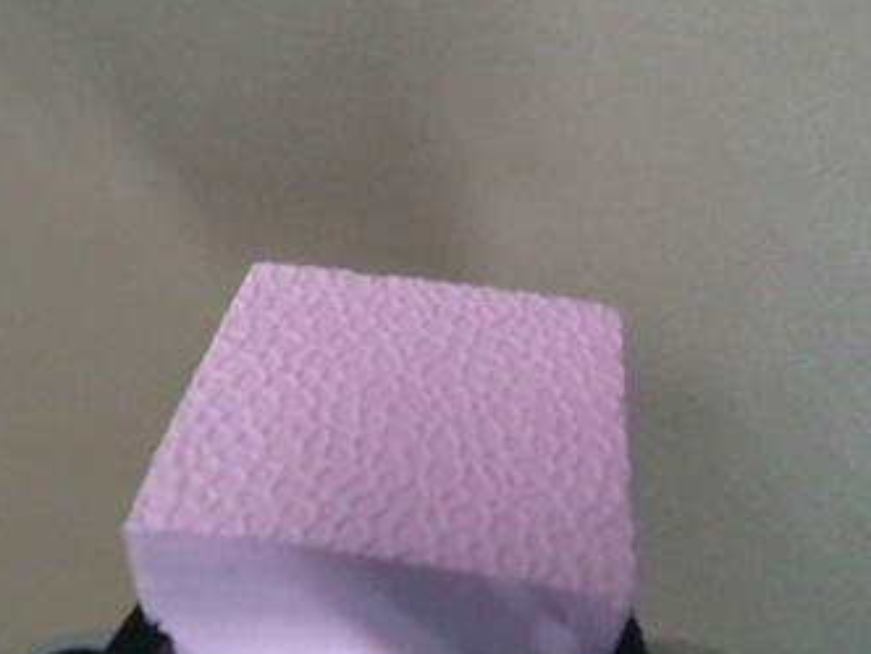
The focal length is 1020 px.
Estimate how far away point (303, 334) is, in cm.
14.8
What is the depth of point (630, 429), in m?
0.265
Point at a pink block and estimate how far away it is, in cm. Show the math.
Position in the image: (379, 531)
Endpoints: (132, 559), (633, 559)
Size in the image = 633 - 132 = 501 px
True size ≈ 5.9 cm
Depth = focal length × true size / size in the image = 1020 × 5.9 / 501 = 12.0 cm
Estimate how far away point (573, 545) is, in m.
0.120
